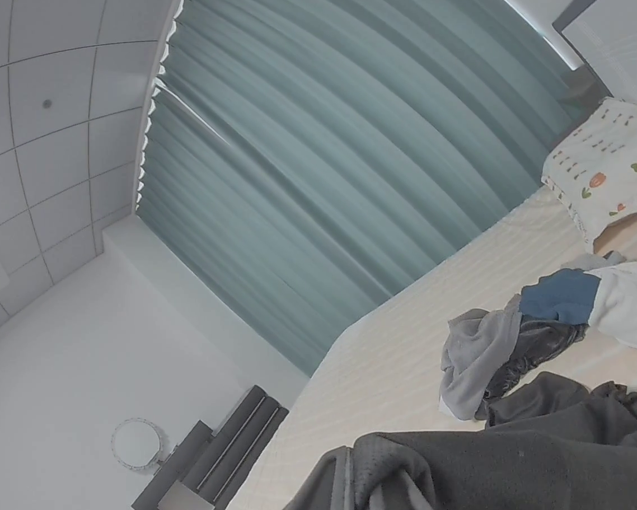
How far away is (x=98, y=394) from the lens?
2.33 m

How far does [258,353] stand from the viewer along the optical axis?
3052 millimetres

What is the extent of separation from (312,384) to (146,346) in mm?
2228

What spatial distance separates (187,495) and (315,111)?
336.0cm

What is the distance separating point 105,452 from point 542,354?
3.43m

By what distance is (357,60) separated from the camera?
4.680ft

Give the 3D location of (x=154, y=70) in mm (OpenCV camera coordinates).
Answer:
(-1352, -1539, 2053)

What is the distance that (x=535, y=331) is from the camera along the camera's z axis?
41.8cm

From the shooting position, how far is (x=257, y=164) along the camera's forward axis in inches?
81.91

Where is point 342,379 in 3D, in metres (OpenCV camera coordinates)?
(0.107, 0.571, 1.249)

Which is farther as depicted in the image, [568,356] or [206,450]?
[206,450]

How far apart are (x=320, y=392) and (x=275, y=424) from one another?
1.72 meters

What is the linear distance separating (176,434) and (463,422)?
299.3cm

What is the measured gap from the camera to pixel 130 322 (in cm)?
285.5

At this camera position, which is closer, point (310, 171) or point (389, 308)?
point (389, 308)

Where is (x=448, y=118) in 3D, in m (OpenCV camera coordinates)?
(0.645, -0.718, 1.355)

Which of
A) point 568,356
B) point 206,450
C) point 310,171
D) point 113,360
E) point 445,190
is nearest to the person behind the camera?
point 568,356

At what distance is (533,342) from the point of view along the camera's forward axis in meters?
0.42

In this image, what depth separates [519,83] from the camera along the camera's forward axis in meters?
1.11

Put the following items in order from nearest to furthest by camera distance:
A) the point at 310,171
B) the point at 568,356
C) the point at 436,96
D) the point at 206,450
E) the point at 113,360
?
the point at 568,356, the point at 436,96, the point at 310,171, the point at 206,450, the point at 113,360

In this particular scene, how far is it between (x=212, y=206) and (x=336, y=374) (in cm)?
185.2

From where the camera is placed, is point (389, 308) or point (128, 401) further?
point (128, 401)

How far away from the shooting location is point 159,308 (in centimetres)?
302.2
